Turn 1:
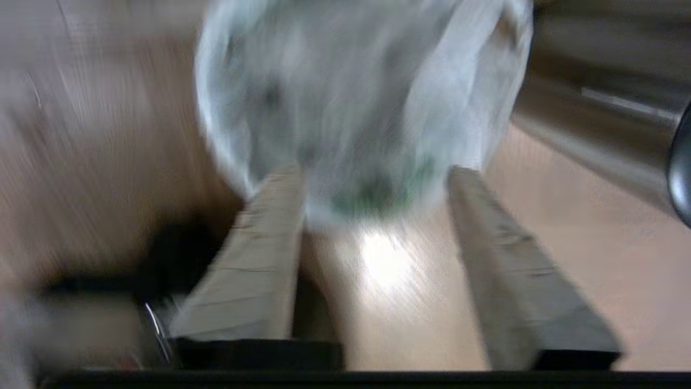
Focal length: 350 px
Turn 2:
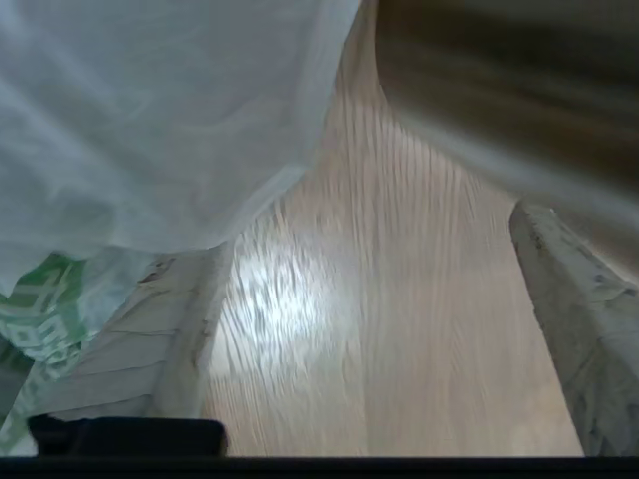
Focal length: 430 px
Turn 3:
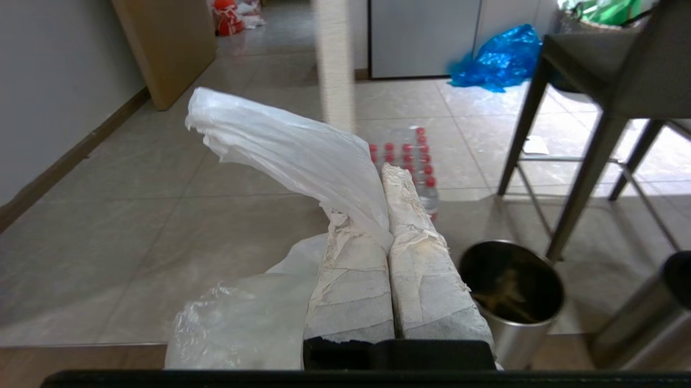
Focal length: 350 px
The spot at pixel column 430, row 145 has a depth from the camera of 161 cm.
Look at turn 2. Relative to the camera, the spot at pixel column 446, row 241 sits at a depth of 50 cm.
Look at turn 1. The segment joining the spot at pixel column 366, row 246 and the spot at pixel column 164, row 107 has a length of 41 cm.
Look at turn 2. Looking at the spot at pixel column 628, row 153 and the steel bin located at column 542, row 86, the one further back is the steel bin located at column 542, row 86.
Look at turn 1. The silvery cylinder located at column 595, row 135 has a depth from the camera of 33 cm.
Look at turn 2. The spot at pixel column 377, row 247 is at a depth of 48 cm.
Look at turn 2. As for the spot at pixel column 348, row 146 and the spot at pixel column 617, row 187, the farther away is the spot at pixel column 348, row 146.
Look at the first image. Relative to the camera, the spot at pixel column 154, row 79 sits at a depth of 53 cm.
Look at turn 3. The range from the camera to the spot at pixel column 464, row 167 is 148 cm.
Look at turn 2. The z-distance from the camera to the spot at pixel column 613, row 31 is 16 cm.
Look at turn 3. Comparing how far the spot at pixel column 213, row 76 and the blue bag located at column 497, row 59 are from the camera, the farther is the spot at pixel column 213, row 76.
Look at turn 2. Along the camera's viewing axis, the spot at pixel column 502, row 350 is 59 cm out.
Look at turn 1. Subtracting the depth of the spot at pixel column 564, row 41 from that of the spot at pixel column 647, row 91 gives -11 cm.
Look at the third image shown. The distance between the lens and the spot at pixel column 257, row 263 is 111 cm.
